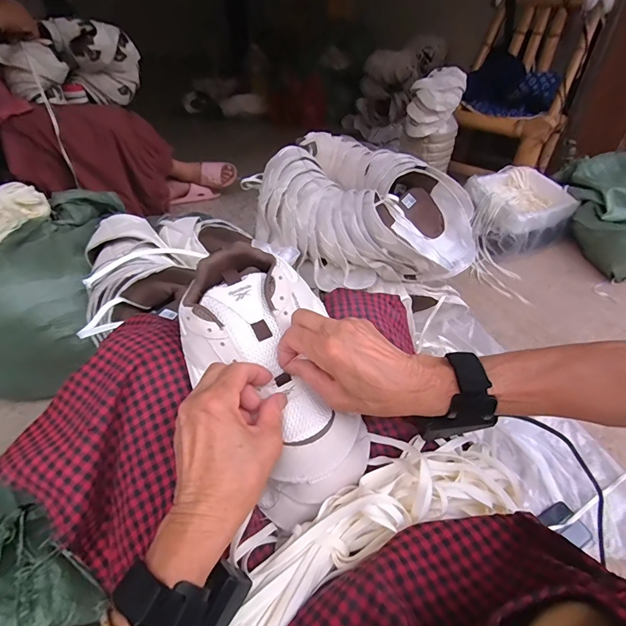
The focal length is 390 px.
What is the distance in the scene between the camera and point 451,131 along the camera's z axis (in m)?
1.40

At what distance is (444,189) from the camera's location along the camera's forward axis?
2.905 ft

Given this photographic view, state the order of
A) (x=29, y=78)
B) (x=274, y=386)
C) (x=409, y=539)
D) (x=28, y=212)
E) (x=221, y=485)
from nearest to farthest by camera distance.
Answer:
(x=221, y=485), (x=409, y=539), (x=274, y=386), (x=28, y=212), (x=29, y=78)

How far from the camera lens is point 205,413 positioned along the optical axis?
0.906 ft

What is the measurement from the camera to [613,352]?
0.976 feet

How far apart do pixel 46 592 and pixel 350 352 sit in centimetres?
47.6

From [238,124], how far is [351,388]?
2.26m

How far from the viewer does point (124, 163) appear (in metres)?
1.19

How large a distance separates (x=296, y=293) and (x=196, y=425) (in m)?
0.17

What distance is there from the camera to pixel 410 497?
33.6 centimetres

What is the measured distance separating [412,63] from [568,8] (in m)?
0.70

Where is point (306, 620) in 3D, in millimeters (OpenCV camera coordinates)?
(-4, 216, 273)

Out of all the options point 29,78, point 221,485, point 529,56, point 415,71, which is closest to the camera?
point 221,485

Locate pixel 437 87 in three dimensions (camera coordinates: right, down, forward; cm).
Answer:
(40.4, -73.5, 126.3)

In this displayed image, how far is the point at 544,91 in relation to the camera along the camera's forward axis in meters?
1.52

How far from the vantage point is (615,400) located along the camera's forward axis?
0.952 feet

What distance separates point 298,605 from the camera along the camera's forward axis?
0.968 feet

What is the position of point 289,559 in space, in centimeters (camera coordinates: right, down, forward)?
(-2.0, 20.6, 32.4)

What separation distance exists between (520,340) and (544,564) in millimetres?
892

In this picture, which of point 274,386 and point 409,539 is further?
point 274,386

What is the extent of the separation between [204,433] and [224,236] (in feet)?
2.07

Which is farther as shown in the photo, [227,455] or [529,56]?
[529,56]

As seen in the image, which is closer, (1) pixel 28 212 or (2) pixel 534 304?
(1) pixel 28 212
